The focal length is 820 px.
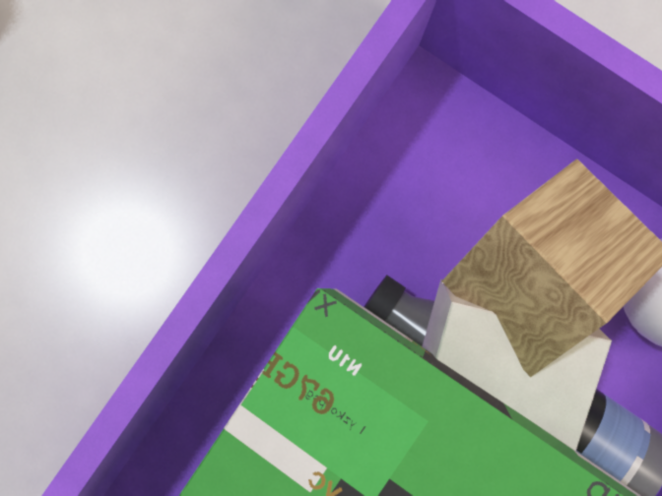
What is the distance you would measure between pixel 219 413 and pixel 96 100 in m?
0.212

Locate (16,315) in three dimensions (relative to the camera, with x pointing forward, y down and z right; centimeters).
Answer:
(50.2, 4.2, -19.6)

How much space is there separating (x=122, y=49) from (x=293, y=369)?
0.886 feet

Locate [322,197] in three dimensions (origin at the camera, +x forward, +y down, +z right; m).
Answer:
(0.510, -0.032, -0.005)

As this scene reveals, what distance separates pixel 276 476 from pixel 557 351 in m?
0.136

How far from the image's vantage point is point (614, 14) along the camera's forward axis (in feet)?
1.733

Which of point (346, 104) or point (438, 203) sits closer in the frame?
point (346, 104)

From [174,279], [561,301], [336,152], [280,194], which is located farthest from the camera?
[174,279]

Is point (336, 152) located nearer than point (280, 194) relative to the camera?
No

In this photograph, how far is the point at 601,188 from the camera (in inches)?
15.10

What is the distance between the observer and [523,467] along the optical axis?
339 millimetres

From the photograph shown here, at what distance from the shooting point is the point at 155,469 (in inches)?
19.39

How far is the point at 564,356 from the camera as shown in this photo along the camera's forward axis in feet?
1.279

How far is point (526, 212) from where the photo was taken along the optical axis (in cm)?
36.0

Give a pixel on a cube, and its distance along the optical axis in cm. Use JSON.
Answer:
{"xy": [559, 266], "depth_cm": 34.9}

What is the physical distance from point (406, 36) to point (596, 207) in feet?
0.431

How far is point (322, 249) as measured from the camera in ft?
1.664

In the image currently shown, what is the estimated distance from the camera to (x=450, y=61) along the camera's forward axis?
51.2 cm
